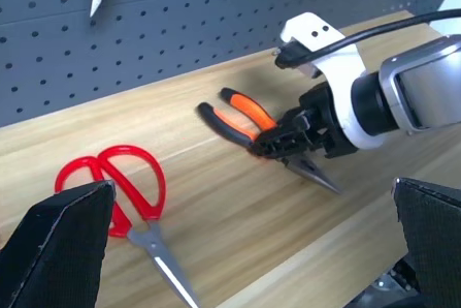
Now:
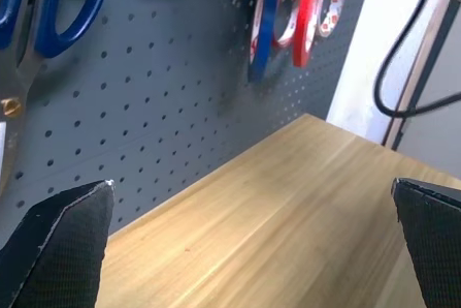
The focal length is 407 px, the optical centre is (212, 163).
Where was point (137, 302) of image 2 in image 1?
[197, 124]
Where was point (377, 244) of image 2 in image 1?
[430, 138]
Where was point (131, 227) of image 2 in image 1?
[205, 71]
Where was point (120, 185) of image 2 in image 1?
[200, 28]
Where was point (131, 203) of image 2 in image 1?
[208, 49]
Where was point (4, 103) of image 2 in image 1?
out of view
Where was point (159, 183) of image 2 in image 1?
[237, 37]
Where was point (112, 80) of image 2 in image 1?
out of view
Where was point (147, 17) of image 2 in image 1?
out of view
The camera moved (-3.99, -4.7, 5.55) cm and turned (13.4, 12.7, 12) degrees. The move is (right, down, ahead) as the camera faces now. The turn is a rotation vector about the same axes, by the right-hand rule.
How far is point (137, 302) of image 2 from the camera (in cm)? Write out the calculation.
In image 1: (197, 124)
Lens distortion: small
With the camera's turn undone = (197, 124) rotated by (-13.4, -12.7, -12) degrees = (106, 234)
Shift in y = 234 − 302 = -68 px
Pixels from centre = 234 − 163 = 71 px
Depth = (focal length × move down − pixels from centre × move ahead) ÷ shift = (407 × (-4.7) − 71 × 5.55) ÷ (-68) = (-1912.9 − 394.05) ÷ (-68) = -2306.95 ÷ (-68) = 33.9 cm
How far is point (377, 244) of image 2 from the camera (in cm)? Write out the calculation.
In image 1: (430, 138)
Lens distortion: small
With the camera's turn undone = (430, 138) rotated by (-13.4, -12.7, -12) degrees = (326, 199)
Shift in x = 326 − 377 = -51 px
Pixels from centre = 326 − 212 = 114 px
Depth = (focal length × move right − pixels from centre × move ahead) ÷ shift = (407 × (-3.99) − 114 × 5.55) ÷ (-51) = (-1623.93 − 632.7) ÷ (-51) = -2256.63 ÷ (-51) = 44.2 cm
